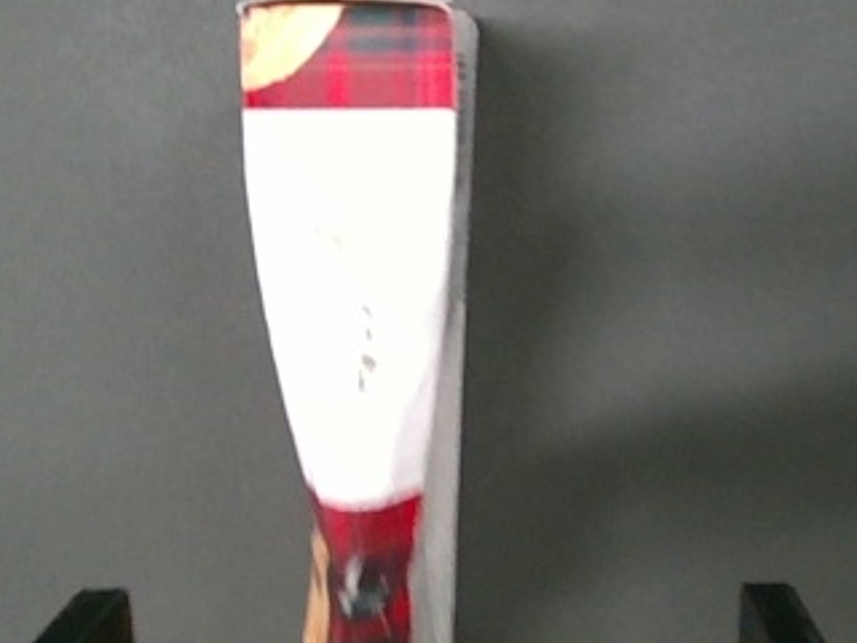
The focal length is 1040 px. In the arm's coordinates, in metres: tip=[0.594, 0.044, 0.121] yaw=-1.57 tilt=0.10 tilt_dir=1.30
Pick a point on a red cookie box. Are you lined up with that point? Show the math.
Red cookie box: pixel (360, 435)
Where the gripper would land: (498, 395)
Offset right in the picture ≈ -0.015 m
Offset up in the picture ≈ 0.018 m (measured in the arm's xy plane; from this camera angle, the point appears below the landing spot)
Picture right, in the arm's axes = (cos(yaw), sin(yaw)) = (cos(-1.57), sin(-1.57)) = (0.001, -1.000)
Picture up, in the arm's axes = (-sin(yaw), cos(yaw)) = (1.000, 0.001)
Move = offset right × picture right + offset up × picture up = -0.015 × (0.001, -1.000) + 0.018 × (1.000, 0.001) = (0.018, 0.015) m
New position = tip + move = (0.594, 0.044) + (0.018, 0.015) = (0.612, 0.059) m
Distance to move = √(0.018² + 0.015²) = 0.023 m
Lined up (within 0.02 m)? 0.023 ≥ 0.02, so no
